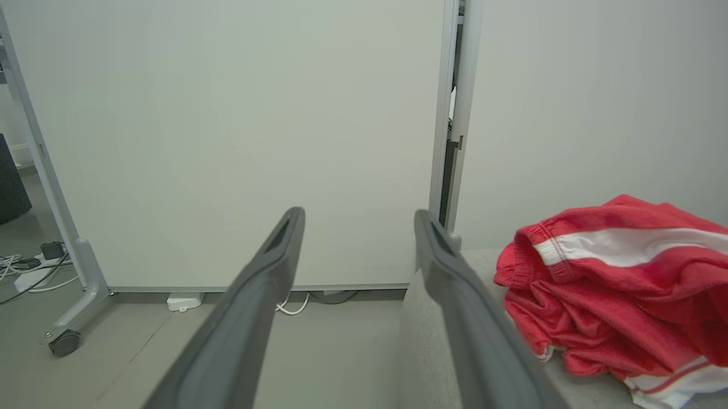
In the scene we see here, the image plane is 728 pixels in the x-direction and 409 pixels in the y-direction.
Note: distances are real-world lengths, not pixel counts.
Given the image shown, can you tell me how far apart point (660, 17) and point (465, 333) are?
2.957 feet

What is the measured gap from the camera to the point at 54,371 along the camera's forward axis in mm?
633

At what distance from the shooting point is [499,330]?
61 mm

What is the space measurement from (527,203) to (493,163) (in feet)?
0.49

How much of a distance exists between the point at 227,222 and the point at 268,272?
29.14 inches

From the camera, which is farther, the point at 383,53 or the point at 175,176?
the point at 175,176

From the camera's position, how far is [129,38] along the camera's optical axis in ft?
1.89

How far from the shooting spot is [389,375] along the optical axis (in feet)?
2.09

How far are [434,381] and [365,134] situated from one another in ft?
1.67

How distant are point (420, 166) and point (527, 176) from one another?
0.898ft

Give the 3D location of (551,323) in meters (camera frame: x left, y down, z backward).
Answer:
(-0.176, 0.111, -0.250)

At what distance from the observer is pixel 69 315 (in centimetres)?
70.9

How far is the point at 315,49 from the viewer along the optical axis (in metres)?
0.59

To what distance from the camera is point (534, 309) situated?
0.26 metres

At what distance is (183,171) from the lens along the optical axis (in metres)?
0.69

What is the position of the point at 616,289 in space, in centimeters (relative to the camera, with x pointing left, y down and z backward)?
(-21.5, 7.2, -22.4)

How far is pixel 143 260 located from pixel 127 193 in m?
0.21

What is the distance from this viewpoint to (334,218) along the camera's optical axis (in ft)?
2.42

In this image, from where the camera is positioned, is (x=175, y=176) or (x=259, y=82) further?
(x=175, y=176)

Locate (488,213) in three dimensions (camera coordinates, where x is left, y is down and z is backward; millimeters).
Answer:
(-340, 28, -735)
